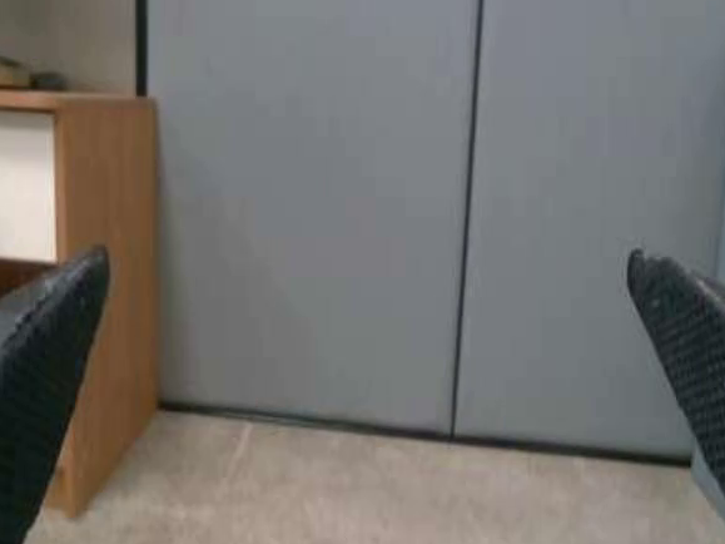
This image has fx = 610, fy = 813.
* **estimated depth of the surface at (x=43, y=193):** 78.5 cm
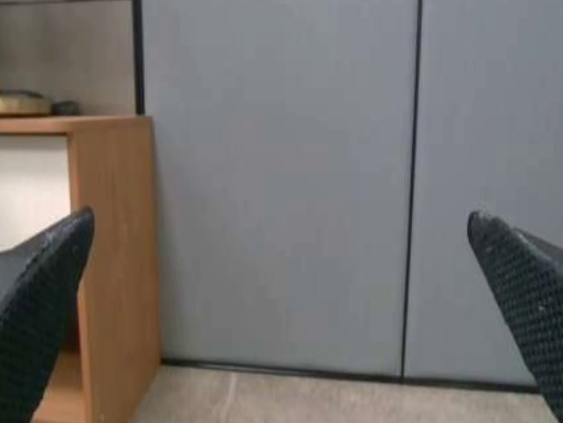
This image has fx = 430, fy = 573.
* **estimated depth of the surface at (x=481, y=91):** 82.5 cm
